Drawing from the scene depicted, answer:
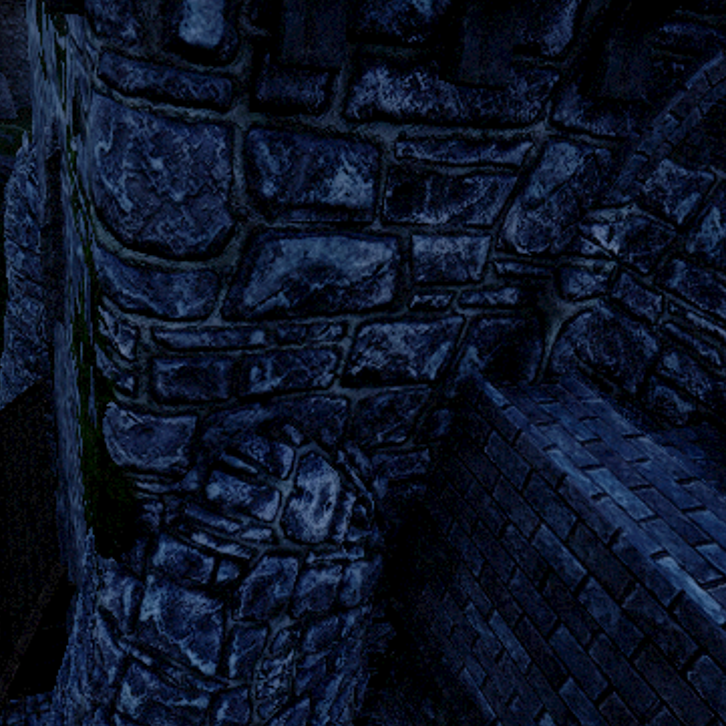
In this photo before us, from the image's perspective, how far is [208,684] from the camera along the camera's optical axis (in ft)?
15.1

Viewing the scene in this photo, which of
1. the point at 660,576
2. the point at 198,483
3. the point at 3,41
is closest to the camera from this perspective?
the point at 660,576

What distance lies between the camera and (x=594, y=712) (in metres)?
4.36

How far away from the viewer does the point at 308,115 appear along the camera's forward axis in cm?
344

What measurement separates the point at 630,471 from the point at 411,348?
165cm

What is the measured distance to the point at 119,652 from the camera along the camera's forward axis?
4741 mm

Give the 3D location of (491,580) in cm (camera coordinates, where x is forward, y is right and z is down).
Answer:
(515, 96, 168)

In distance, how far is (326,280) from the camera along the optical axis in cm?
409

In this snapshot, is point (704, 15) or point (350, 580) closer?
point (704, 15)

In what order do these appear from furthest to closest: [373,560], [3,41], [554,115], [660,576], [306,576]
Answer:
[3,41] > [373,560] > [306,576] > [554,115] > [660,576]

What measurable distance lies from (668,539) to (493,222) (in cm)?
221

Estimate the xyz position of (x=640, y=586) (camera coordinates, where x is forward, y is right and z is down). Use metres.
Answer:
(4.00, 1.58, 1.30)

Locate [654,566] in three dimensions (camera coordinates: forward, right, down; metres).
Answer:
(3.92, 1.62, 1.15)

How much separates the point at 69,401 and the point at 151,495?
10.3 ft

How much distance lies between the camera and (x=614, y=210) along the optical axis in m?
4.77

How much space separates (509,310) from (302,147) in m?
2.18

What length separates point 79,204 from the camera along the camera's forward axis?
4.43m

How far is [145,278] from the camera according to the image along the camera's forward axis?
3.58 meters

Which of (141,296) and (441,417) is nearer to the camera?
(141,296)

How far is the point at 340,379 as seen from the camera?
15.1 feet

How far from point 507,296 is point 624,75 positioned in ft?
5.06

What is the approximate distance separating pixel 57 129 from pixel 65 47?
53.6 inches

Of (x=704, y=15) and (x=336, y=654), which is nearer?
(x=704, y=15)
